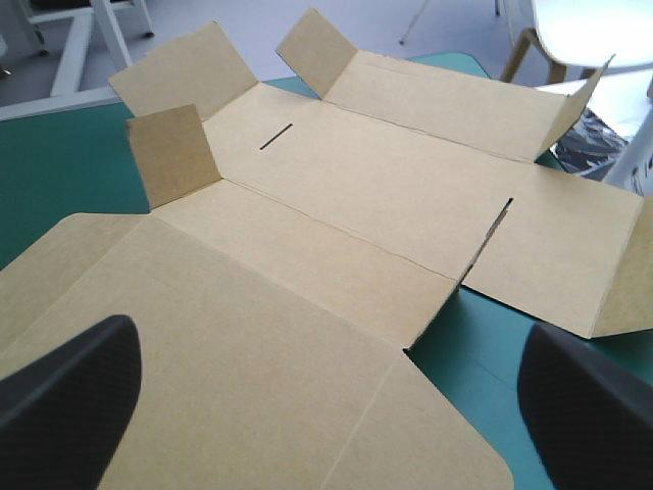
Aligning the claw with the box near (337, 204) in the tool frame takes 10 mm right and 90 mm down.
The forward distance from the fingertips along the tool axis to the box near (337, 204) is 377 mm.
